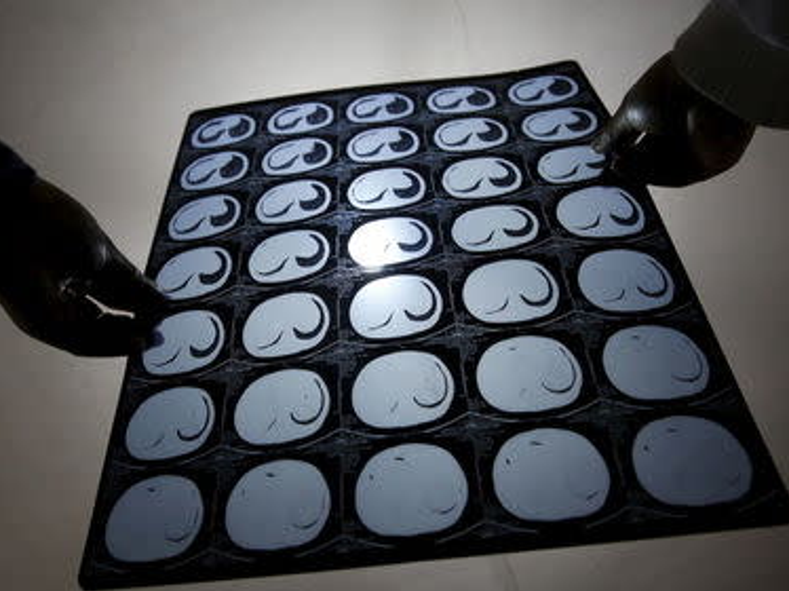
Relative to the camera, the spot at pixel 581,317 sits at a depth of 0.53 m.
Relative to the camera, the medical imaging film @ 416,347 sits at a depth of 0.54 m.
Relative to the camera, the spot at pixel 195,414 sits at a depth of 0.53 m.
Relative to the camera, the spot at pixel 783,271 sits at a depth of 0.54 m.
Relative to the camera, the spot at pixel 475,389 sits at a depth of 0.51 m.
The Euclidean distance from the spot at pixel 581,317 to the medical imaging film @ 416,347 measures 0.10 m.
